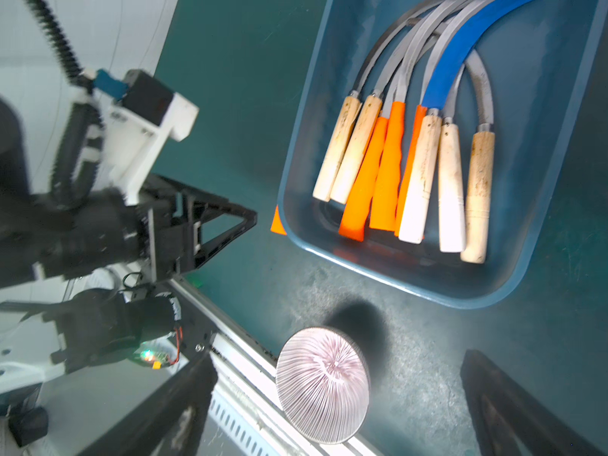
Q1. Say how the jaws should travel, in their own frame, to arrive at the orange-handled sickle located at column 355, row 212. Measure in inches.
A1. It's 1.1 inches to the right, 1.6 inches down and 8.8 inches forward in the gripper's frame.

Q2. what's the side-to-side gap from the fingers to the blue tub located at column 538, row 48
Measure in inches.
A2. Looks like 8.6 inches to the right.

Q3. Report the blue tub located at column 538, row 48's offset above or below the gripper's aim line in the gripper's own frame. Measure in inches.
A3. In the gripper's frame, the vertical correction needed to align with the blue tub located at column 538, row 48 is 4.8 inches up.

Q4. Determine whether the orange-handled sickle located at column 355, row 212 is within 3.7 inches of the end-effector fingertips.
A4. No

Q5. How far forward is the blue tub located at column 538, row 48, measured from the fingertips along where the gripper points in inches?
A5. Something like 10.2 inches.

